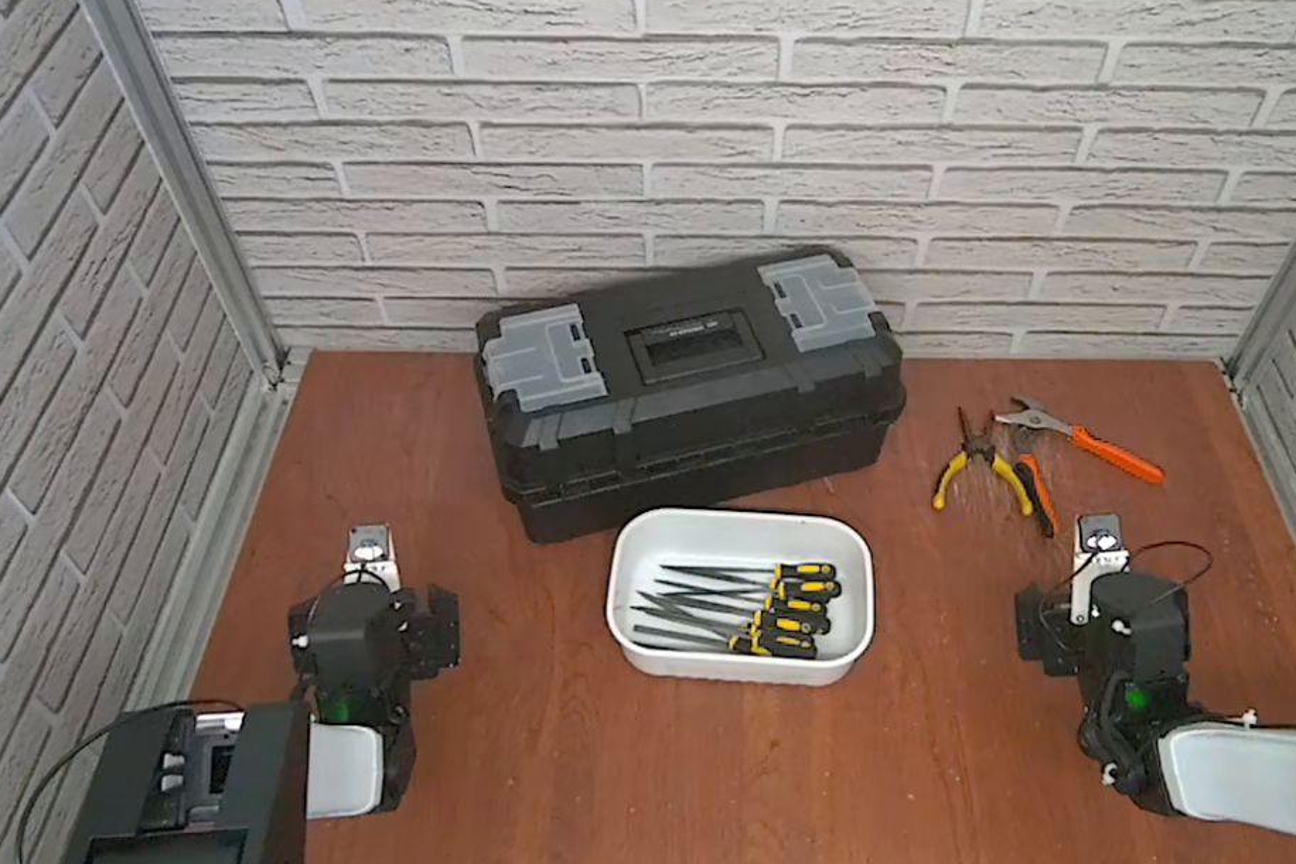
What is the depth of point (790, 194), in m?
1.100
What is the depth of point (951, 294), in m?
1.205
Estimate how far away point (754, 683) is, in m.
0.958
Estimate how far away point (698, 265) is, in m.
1.165
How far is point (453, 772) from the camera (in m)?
0.909
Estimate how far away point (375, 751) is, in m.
0.689
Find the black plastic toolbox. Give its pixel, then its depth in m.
(767, 374), 0.980 m
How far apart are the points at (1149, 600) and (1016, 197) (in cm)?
52.5
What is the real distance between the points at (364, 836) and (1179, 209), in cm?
102.4
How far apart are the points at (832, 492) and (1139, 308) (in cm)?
45.2
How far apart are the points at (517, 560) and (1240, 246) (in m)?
0.869
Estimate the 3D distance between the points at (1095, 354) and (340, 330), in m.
0.934
